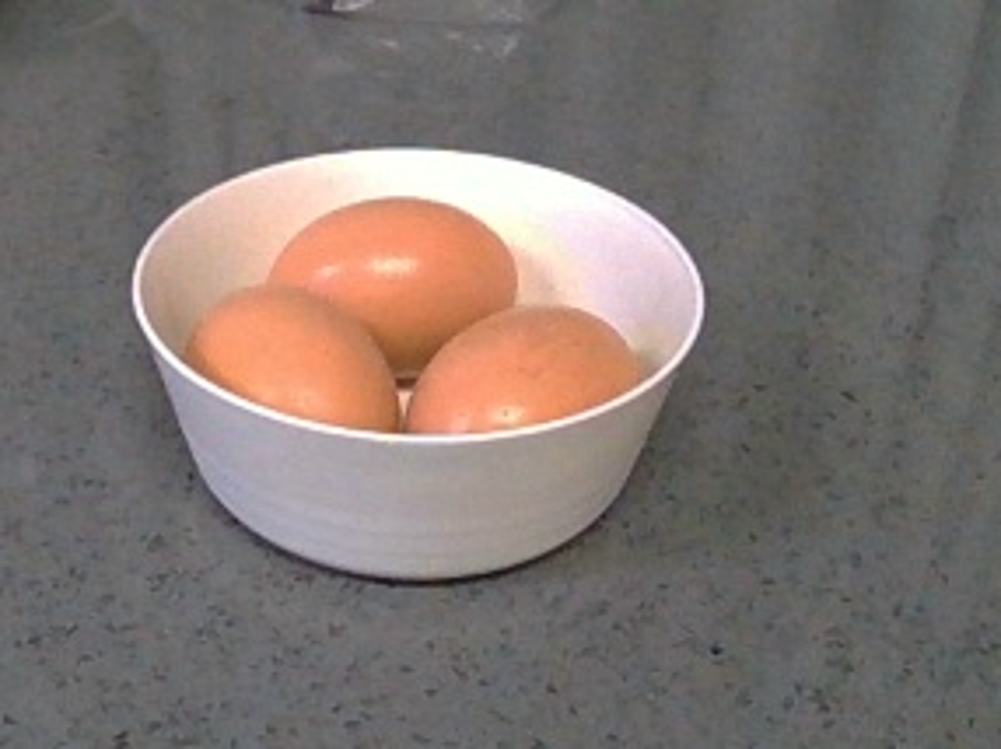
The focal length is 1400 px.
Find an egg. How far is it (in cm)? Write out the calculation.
Pixel: (537, 365)
Opposite edges: (413, 394), (624, 341)
Apparent span = √((624 − 413)² + (394 − 341)²) = 218 px
Physical span ≈ 4.4 cm
Distance from the camera = focal length × physical span / apparent span = 1400 × 4.4 / 218 = 28.3 cm
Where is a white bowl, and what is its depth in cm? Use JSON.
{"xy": [425, 509], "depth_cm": 25.4}
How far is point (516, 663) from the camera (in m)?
0.259
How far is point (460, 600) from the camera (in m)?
0.273
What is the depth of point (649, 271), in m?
0.305
